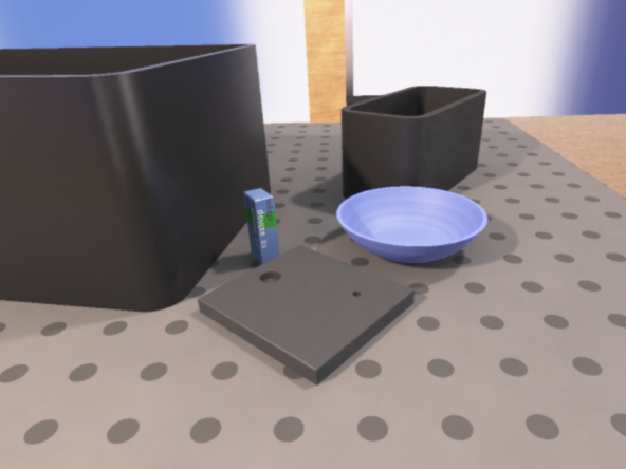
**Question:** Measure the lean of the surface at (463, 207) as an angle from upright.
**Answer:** 29°

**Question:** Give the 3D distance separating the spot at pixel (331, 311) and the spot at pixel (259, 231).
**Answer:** 9 cm

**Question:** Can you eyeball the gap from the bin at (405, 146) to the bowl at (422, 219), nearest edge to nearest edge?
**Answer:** 1 cm

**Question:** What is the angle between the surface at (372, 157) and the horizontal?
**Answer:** 90°

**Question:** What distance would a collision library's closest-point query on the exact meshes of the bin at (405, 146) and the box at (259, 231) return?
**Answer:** 13 cm

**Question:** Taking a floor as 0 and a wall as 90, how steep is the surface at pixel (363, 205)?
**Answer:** 58°

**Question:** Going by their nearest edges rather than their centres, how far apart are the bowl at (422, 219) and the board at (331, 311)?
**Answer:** 2 cm

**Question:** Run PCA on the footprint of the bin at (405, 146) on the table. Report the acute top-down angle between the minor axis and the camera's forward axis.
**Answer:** 52°

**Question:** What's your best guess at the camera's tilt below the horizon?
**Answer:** 26°

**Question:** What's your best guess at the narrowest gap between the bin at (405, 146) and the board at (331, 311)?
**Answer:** 12 cm

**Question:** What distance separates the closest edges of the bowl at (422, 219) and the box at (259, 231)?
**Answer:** 5 cm

